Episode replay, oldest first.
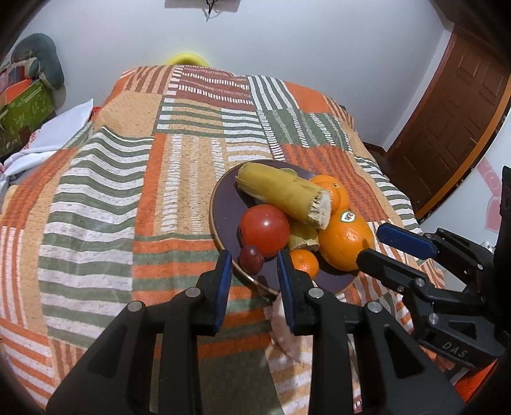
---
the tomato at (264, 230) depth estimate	16.6 cm
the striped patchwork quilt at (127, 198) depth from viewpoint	18.8 cm
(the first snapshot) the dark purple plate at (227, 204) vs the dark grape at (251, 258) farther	the dark purple plate
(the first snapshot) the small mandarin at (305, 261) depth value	16.7 cm
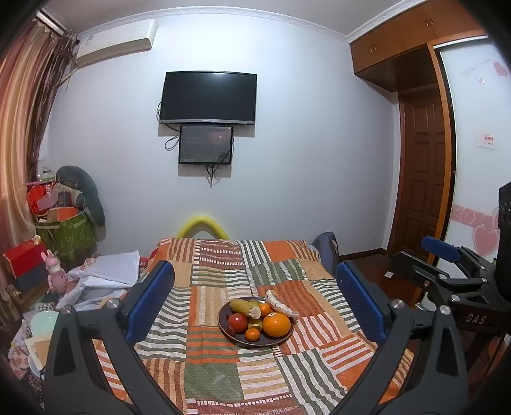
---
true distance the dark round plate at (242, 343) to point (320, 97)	184.9 cm
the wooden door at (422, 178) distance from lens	150.0 cm
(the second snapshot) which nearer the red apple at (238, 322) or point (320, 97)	the red apple at (238, 322)
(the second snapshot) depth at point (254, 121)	139.2 cm
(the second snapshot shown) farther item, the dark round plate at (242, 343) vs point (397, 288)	point (397, 288)
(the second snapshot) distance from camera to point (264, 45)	131.6 cm
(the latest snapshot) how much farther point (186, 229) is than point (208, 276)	82.8 cm
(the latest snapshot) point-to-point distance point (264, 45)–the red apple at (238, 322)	192.8 cm
